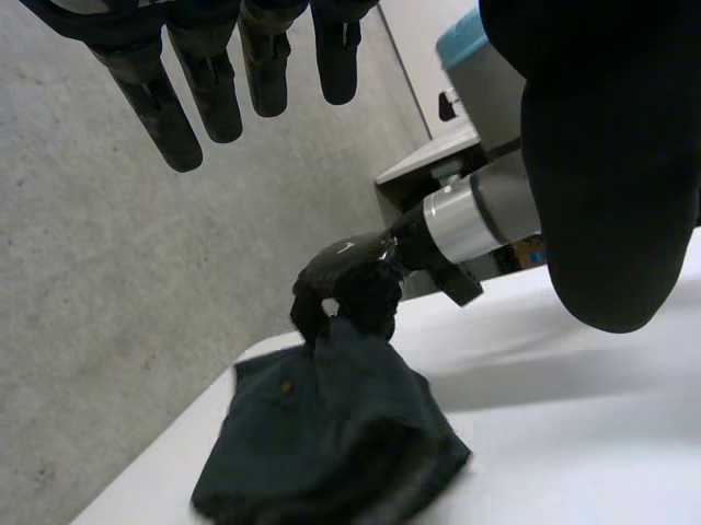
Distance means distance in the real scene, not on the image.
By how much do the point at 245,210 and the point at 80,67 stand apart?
1.384ft

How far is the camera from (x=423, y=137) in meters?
2.50

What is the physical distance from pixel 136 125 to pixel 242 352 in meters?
0.50

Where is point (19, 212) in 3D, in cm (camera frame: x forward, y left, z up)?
(61.8, 48.3, 7.8)

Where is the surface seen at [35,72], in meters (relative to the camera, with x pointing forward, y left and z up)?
(0.696, 0.516, 0.317)

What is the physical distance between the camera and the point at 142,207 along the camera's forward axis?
2.617 ft

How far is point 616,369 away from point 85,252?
0.74m

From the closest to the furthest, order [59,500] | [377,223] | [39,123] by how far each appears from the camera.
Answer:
[59,500] → [39,123] → [377,223]

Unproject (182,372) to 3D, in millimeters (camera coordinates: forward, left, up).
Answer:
(774, 306, -192)

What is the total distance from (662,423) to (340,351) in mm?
248

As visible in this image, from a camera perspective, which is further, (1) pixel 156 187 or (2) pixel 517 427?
(1) pixel 156 187

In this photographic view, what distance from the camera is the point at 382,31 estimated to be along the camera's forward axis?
2.34 m

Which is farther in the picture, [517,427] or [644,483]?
[517,427]

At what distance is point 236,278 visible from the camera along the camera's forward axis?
0.95 metres

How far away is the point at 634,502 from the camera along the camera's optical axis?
274mm

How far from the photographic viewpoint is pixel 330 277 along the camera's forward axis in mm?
370

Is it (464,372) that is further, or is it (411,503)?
(464,372)

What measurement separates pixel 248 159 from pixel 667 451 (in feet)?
3.34

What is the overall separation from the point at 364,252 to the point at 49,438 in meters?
0.53

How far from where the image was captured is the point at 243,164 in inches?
42.29

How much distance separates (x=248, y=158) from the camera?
109.7 centimetres

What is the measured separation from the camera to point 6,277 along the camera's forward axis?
58.4 centimetres

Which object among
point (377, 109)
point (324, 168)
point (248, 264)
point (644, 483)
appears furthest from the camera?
point (377, 109)
